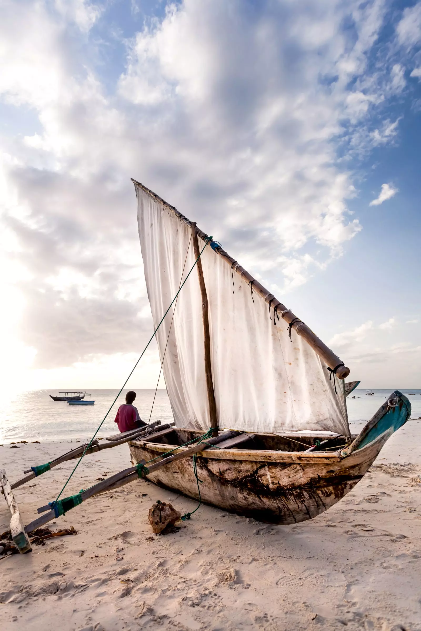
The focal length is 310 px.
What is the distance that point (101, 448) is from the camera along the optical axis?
654cm

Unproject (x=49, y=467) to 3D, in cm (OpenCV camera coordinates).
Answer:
(-300, 285, 586)

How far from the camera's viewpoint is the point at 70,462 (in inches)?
394

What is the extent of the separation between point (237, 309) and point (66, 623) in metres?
4.50

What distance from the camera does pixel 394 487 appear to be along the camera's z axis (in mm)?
6336

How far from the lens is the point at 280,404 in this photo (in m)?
4.87

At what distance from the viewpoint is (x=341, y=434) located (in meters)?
4.29

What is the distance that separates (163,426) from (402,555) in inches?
217

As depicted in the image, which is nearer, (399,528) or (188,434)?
(399,528)

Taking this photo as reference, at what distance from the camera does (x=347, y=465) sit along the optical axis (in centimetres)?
338

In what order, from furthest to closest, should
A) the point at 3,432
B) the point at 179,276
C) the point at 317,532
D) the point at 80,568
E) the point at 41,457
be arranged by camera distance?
the point at 3,432, the point at 41,457, the point at 179,276, the point at 317,532, the point at 80,568

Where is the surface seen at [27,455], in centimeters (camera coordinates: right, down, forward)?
(-703, 538, 1202)

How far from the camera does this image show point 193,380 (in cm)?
671

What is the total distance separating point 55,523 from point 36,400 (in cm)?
8737

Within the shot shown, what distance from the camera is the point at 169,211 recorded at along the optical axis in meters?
7.85

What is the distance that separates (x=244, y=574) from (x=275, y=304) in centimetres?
333

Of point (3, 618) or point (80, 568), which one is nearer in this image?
point (3, 618)

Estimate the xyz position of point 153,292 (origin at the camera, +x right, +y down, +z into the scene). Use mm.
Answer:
(-1600, -634, 8719)

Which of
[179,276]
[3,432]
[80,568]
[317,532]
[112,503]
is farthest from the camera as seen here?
[3,432]

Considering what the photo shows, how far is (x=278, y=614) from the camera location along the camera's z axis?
2.74 m

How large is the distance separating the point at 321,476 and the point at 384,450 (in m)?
9.28

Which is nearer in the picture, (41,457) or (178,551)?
(178,551)

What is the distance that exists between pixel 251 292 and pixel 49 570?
444 centimetres
